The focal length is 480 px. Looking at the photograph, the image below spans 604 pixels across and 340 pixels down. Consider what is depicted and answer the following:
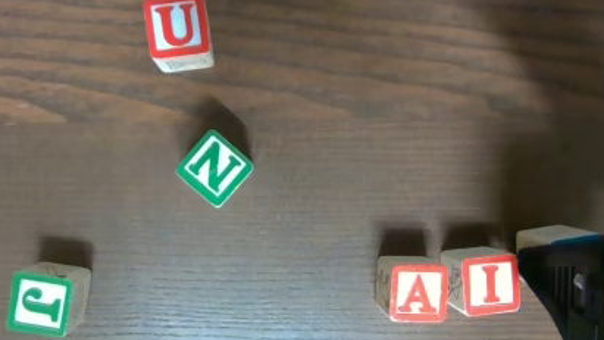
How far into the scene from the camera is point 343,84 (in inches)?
10.95

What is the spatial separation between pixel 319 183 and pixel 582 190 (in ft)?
0.516

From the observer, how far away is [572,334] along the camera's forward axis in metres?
0.193

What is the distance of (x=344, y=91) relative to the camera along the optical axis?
0.912 ft

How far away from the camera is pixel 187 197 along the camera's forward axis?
0.267m

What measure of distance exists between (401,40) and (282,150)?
0.093 m

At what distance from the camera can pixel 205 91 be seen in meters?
0.270

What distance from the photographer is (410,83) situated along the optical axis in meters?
0.282

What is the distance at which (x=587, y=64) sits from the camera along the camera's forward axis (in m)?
0.294

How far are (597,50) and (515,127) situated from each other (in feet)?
0.219

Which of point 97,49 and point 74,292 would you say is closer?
point 74,292

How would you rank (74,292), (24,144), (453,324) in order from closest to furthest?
1. (74,292)
2. (24,144)
3. (453,324)

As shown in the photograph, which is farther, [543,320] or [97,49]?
[543,320]

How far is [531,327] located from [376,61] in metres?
0.182

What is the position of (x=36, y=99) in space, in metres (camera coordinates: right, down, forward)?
(-0.148, -0.039, 0.259)

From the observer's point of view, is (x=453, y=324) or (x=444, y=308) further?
(x=453, y=324)

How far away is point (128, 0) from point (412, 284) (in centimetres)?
21.8

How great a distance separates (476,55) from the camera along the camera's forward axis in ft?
0.941

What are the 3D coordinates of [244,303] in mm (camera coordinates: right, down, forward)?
(-33, 77, 269)

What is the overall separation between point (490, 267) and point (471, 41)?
12.9 centimetres

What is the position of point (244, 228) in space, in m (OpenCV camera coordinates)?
(-0.033, 0.034, 0.270)

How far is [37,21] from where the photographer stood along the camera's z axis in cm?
26.1

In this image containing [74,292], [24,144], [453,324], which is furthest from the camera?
[453,324]
